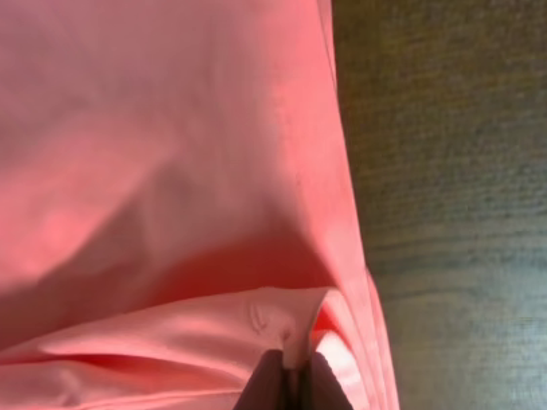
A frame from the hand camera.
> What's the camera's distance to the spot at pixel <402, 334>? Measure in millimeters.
Estimated at 154 millimeters.
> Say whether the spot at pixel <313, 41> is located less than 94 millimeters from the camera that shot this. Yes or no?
no
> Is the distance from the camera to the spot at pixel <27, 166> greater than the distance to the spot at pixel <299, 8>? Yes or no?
yes
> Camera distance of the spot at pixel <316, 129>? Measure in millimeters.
Looks like 137 millimeters.
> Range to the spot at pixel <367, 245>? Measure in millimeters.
Maybe 148 millimeters.
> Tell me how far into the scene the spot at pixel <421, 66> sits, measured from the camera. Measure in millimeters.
Its depth is about 129 millimeters.
